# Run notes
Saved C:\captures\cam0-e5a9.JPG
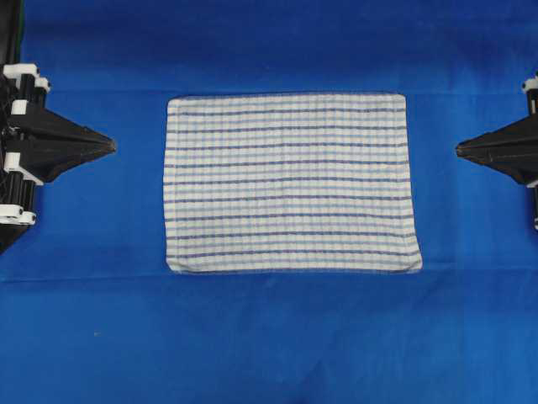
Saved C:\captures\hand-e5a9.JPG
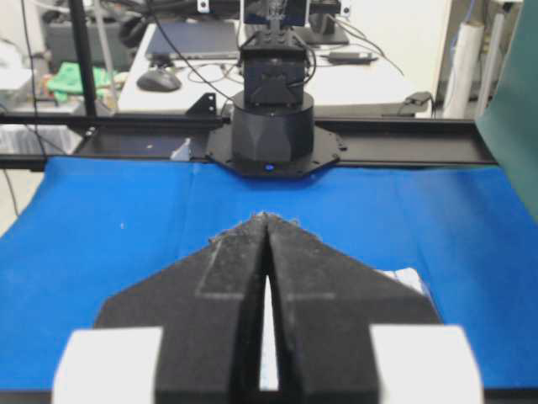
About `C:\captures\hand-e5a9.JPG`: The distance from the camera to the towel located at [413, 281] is 10 cm.
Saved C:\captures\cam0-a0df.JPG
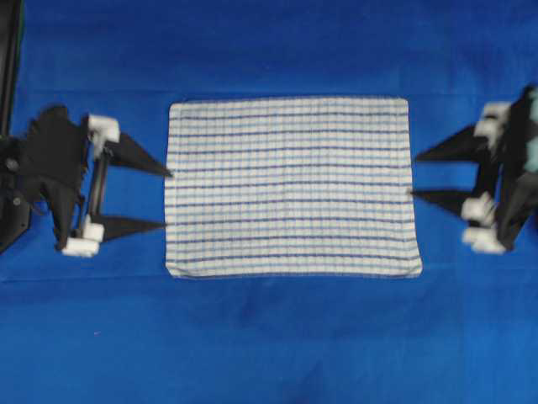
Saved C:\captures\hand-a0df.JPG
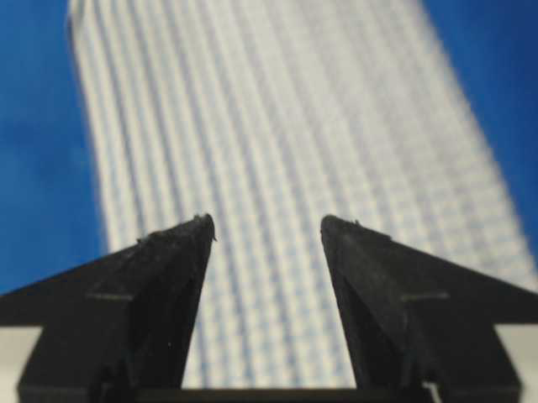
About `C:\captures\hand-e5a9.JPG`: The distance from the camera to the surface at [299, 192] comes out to 77 cm.
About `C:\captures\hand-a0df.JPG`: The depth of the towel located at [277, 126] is 40 cm.
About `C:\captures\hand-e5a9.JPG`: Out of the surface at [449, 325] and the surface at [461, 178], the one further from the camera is the surface at [461, 178].
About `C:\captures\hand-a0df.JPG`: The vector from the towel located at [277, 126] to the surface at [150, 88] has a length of 10 cm.
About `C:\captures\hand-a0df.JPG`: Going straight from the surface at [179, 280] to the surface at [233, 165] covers 28 cm.
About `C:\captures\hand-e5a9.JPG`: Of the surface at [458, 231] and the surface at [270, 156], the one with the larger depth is the surface at [270, 156].
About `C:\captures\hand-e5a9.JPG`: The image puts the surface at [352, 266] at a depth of 11 cm.
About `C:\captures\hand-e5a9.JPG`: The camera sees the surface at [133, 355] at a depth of 8 cm.
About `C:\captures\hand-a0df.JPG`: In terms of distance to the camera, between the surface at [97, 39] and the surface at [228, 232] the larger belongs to the surface at [97, 39].
